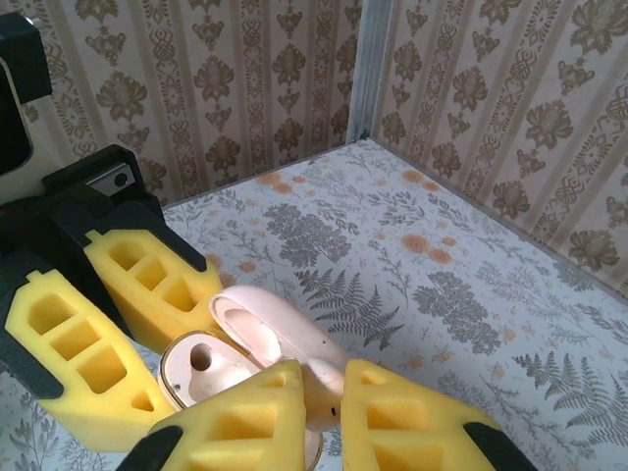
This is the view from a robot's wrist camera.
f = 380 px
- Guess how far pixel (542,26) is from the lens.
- 0.52 metres
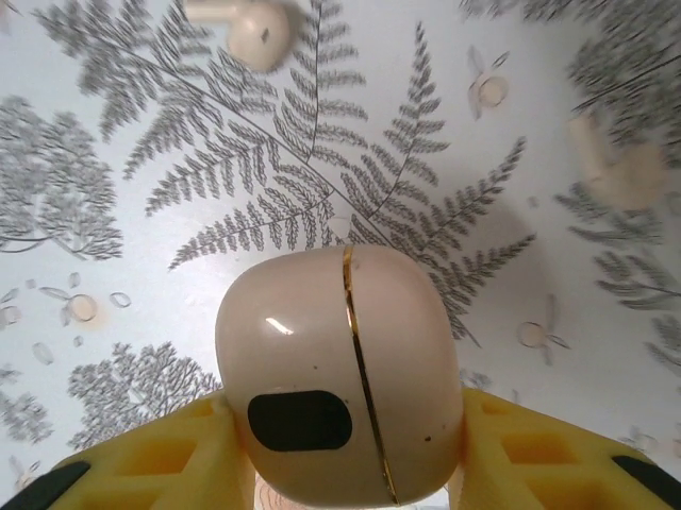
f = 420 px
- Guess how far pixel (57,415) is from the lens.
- 0.14 metres
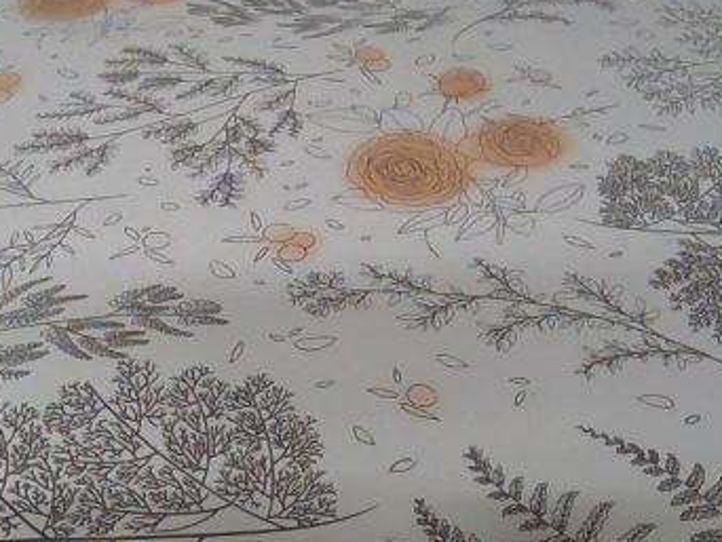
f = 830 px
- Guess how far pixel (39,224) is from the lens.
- 0.25 metres
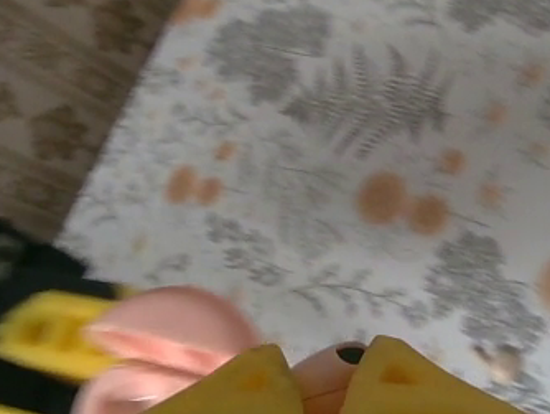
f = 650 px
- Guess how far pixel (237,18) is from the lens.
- 0.64 metres
